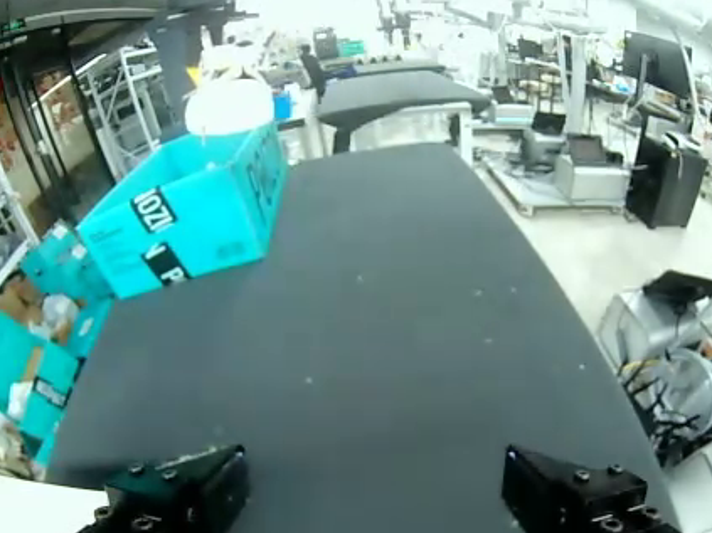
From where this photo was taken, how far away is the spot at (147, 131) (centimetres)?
I'd estimate 287.9 centimetres.
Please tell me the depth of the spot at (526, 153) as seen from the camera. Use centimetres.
Around 217.8 centimetres.
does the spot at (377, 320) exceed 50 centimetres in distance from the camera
no
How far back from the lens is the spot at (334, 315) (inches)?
It's about 15.8 inches away.
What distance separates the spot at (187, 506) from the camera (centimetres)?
Roughly 6.0 centimetres from the viewpoint.
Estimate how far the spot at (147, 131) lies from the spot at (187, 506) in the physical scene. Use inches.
147.1 inches or so.
